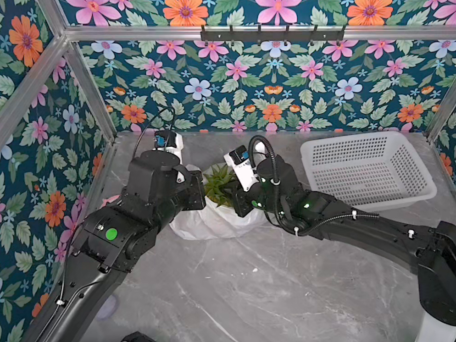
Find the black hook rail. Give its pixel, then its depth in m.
(316, 35), 0.931 m
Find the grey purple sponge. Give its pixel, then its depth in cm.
(108, 308), 82.9 cm
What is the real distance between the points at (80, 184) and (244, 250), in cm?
57.8
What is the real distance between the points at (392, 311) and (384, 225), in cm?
42.8
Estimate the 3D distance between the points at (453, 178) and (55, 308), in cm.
119.5
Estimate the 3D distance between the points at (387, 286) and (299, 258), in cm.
23.7
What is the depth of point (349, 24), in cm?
94.8
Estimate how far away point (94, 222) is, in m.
0.44
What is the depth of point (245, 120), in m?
1.22
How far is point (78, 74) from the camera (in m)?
1.04
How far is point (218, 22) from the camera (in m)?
0.94
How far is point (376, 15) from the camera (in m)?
0.93
